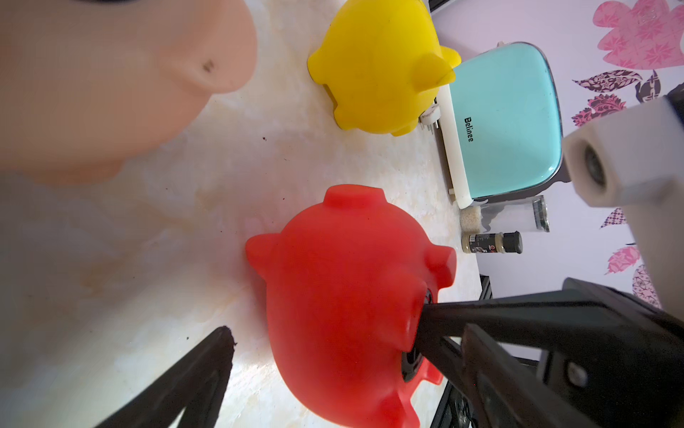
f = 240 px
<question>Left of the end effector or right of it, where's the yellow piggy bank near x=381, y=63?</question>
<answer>right</answer>
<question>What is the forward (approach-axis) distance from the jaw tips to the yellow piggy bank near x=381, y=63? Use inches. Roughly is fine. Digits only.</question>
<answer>6</answer>
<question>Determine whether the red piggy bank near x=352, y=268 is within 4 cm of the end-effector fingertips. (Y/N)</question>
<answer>Y</answer>
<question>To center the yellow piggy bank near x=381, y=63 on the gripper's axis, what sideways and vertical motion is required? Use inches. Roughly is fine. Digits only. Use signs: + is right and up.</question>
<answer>1, 4</answer>
